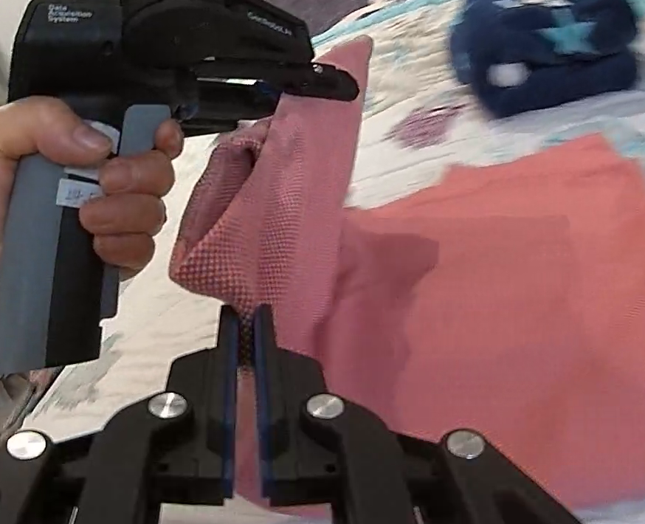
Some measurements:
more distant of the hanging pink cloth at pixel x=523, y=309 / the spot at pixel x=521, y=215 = the spot at pixel x=521, y=215
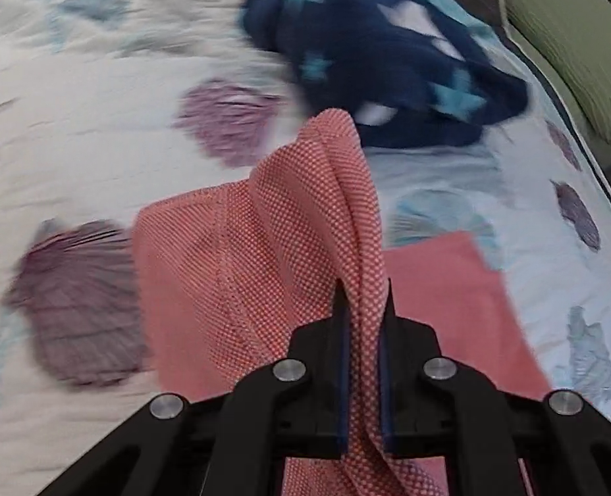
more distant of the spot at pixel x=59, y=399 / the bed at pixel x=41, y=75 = the bed at pixel x=41, y=75
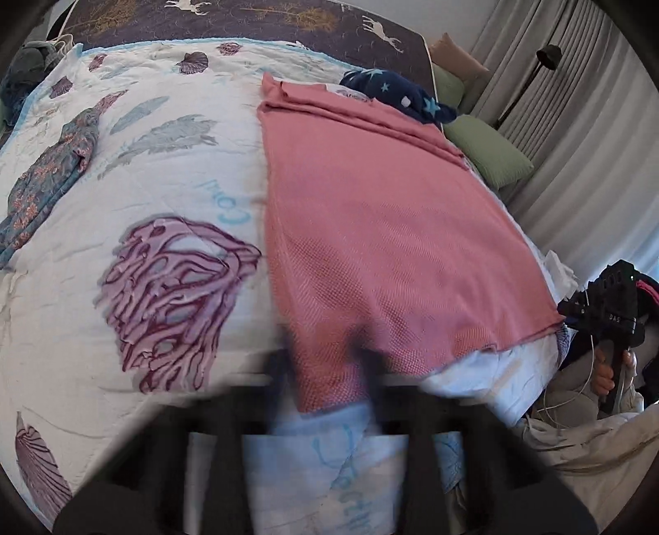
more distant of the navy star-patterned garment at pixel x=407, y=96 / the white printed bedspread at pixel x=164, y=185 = the navy star-patterned garment
